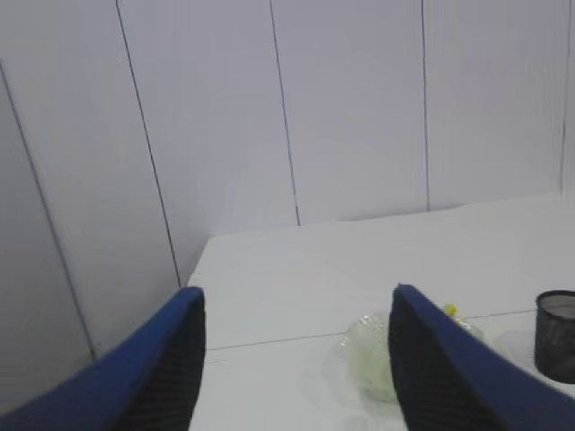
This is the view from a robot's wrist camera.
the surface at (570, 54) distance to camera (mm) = 1217
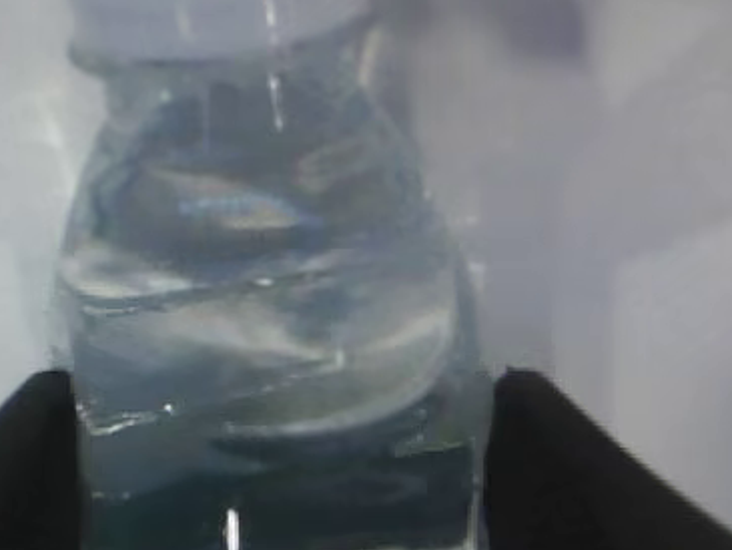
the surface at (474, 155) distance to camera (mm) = 137
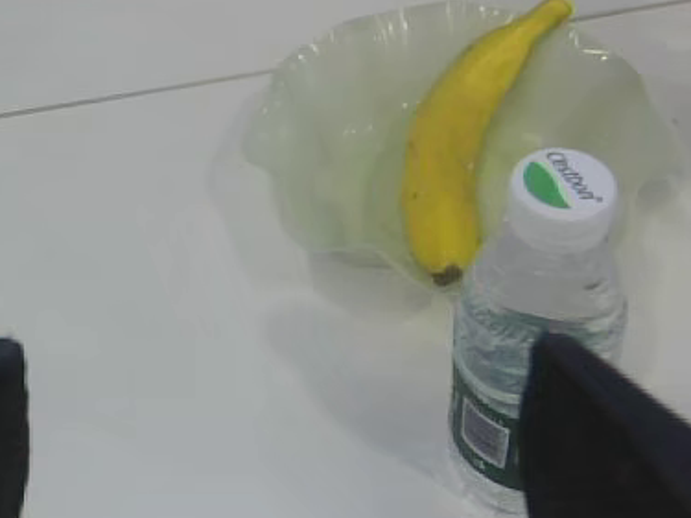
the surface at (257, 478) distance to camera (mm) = 422
